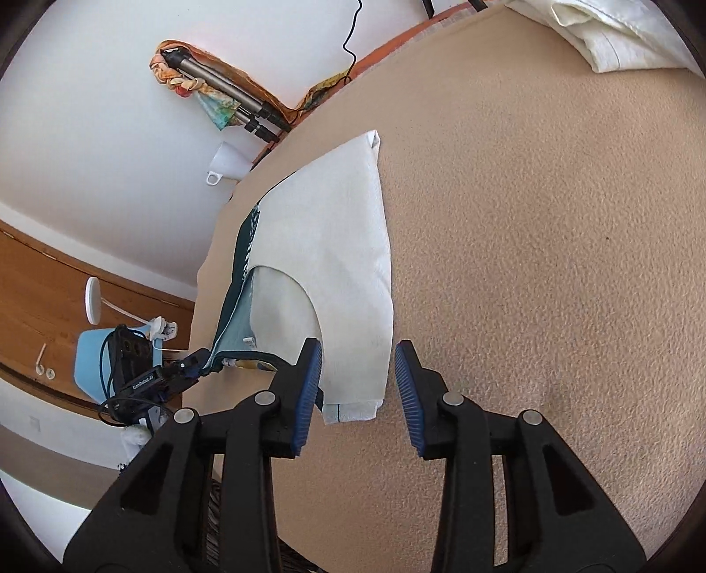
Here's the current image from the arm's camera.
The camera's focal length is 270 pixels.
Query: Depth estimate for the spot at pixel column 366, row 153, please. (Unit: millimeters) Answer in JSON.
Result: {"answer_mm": 199}
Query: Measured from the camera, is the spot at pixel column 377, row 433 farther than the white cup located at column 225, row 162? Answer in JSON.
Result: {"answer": false}
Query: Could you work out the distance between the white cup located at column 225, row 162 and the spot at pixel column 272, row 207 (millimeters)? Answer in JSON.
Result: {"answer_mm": 408}
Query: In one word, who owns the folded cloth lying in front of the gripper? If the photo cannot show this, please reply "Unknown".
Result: Unknown
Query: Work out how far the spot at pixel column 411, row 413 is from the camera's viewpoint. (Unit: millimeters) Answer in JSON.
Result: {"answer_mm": 80}
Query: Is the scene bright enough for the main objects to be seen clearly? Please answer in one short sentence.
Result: Yes, the scene is bright enough for the main objects to be seen clearly.
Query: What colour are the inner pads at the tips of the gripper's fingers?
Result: Blue
